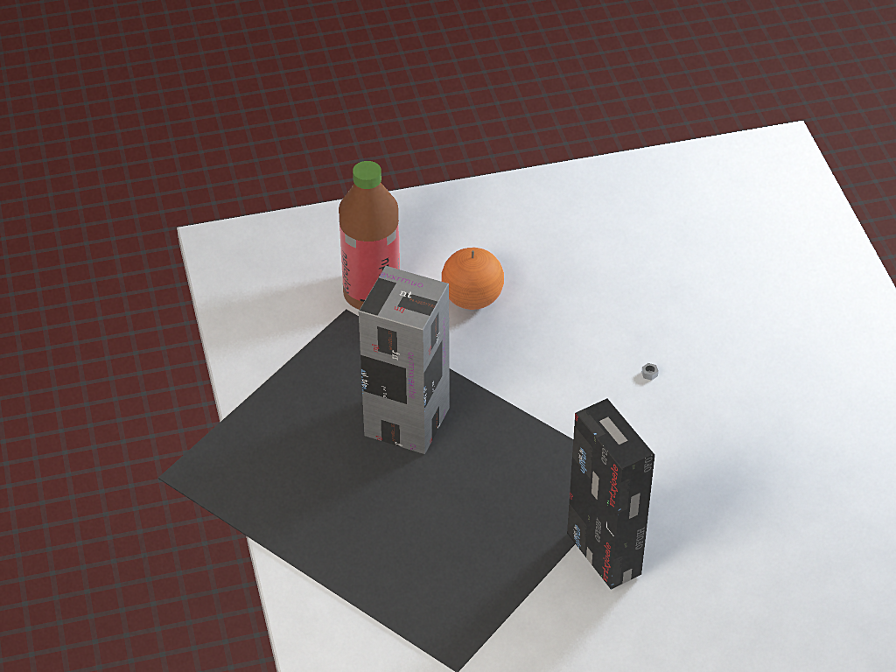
### Measure the bottle at pixel [367, 233] to point [514, 514], straight line. Report lengths in feet.
1.1ft

### I want to know how far the bottle at pixel [367, 233] is from the camera. Report lengths in feet.
7.3ft

### How far back from the lens is the nut at pixel [652, 368], in feet?
7.4ft

### Who's closer to the camera, point [480, 163] or the box at pixel [609, 493]?
The box at pixel [609, 493]

